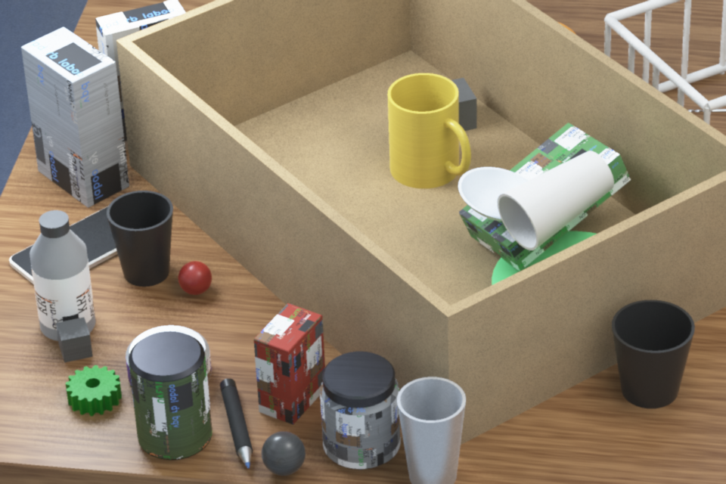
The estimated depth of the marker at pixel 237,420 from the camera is 2.49 m.
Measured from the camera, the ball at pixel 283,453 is 2.42 m away.
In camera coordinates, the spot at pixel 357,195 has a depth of 2.80 m.
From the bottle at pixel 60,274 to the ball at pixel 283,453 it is 0.32 m.
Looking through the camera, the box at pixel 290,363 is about 2.46 m away.
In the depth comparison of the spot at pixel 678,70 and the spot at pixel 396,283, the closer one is the spot at pixel 396,283.
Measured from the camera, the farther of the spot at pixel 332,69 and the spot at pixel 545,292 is the spot at pixel 332,69.
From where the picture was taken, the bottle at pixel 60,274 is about 2.57 m away.
